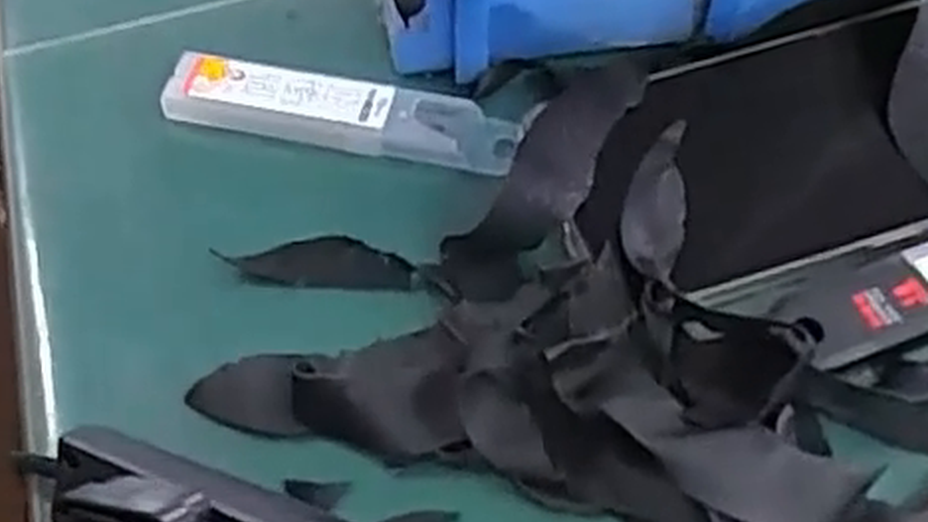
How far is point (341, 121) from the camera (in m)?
0.392
